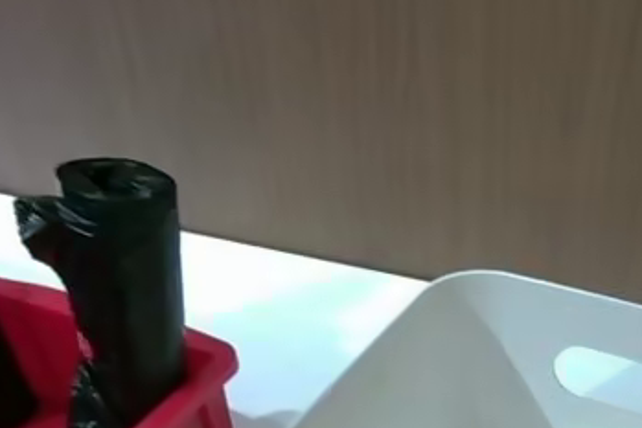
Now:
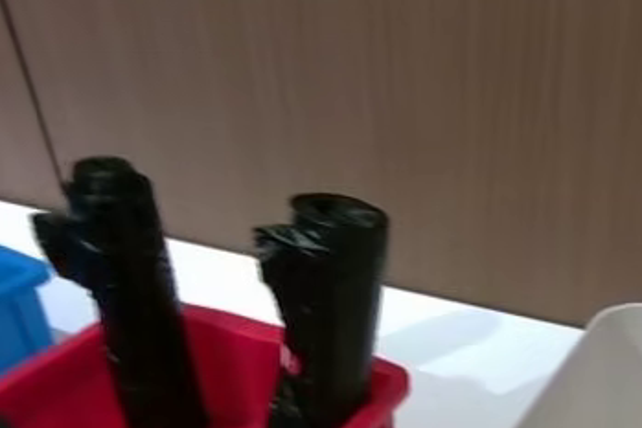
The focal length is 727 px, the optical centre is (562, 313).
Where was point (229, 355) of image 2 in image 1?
[46, 332]
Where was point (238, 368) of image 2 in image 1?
[59, 346]
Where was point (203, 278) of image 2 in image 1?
hidden
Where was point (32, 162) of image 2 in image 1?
out of view
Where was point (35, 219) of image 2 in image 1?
out of view
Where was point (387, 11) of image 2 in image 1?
out of view
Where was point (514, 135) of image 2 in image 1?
[374, 81]
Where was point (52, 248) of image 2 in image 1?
out of view
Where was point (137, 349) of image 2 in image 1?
out of view
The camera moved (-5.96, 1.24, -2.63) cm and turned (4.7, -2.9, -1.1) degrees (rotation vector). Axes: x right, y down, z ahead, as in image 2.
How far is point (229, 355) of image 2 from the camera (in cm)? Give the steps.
Same point in image 1: (46, 332)
Lens distortion: too large to triangulate
Depth ≈ 40.8 cm
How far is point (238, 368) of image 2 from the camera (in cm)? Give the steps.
Same point in image 1: (59, 346)
Lens distortion: too large to triangulate
Depth ≈ 41.0 cm
